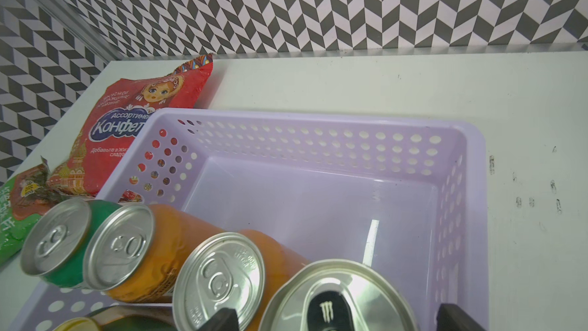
| the lavender basket @ 298,141 left-right offset relative to the gripper | 0.026 m left |
| the lavender basket @ 298,141 vertical offset from gripper line, tool frame | 0.025 m up |
| distance, fingertips to the slim silver can @ 335,322 | 0.020 m |
| remaining stroke from the gripper tips to the lavender basket @ 298,141 | 0.162 m |
